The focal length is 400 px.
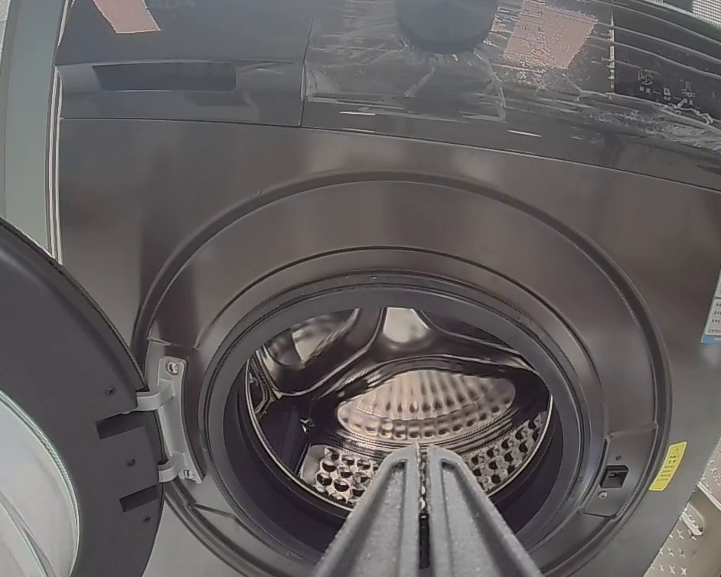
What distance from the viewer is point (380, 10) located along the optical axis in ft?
0.660

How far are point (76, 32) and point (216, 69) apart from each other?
0.459ft

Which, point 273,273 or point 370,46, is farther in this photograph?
point 273,273

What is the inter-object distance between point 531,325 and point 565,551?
0.251 metres

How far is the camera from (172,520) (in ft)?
1.193

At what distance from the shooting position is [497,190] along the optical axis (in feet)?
0.745

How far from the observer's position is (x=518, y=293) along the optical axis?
25.2 centimetres

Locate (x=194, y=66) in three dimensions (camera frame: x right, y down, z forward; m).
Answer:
(-0.112, -0.141, 0.227)

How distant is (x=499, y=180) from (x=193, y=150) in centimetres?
20.1

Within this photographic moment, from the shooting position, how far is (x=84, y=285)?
30.2 centimetres

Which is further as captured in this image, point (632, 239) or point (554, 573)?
point (554, 573)

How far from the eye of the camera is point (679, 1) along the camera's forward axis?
437 millimetres

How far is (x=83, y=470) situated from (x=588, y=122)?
41.7 centimetres

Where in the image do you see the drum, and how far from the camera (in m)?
(401, 374), 0.613 m

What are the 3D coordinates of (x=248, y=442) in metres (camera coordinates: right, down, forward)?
(-0.114, 0.155, 0.388)

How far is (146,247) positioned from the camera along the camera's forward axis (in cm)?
28.0

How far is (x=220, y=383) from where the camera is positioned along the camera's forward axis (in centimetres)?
30.8

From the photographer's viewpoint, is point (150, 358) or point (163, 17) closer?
point (163, 17)
